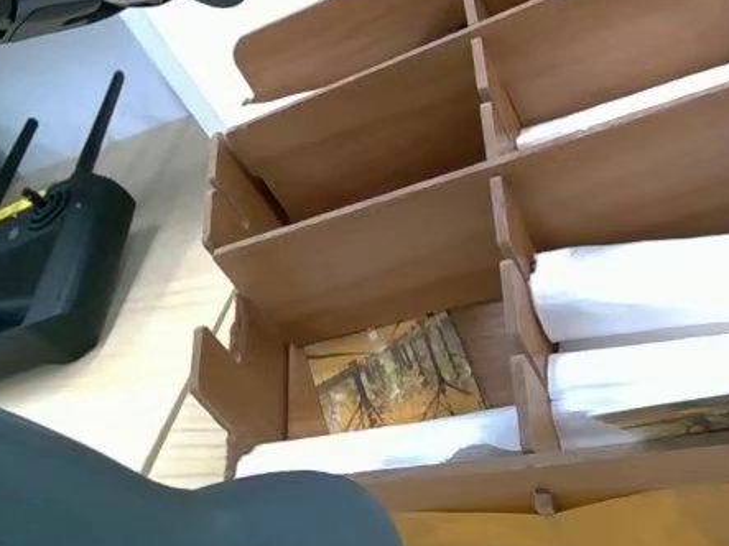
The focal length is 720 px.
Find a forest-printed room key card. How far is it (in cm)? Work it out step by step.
Position in the image: (389, 372)
Opposite edges: (318, 394), (467, 359)
Span in the image = sqrt((467 - 318)**2 + (394 - 359)**2) = 153 px
True span ~ 5.3 cm
Depth = focal length * true span / span in the image = 720 * 5.3 / 153 = 24.9 cm
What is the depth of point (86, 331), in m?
0.416
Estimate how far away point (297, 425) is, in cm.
24.5
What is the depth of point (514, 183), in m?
0.200
